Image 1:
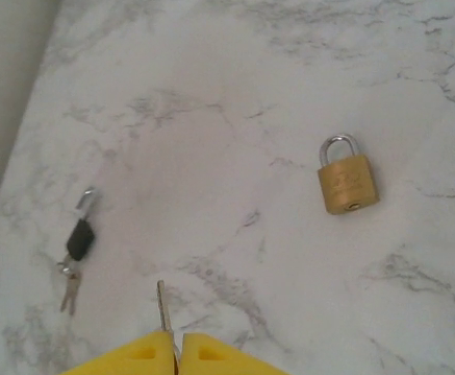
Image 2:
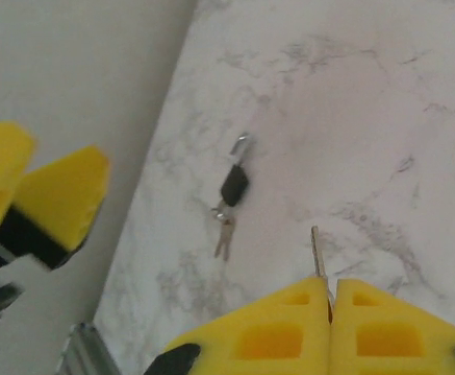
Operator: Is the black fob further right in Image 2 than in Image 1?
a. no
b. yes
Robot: b
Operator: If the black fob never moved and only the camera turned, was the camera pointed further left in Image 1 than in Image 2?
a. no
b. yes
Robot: a
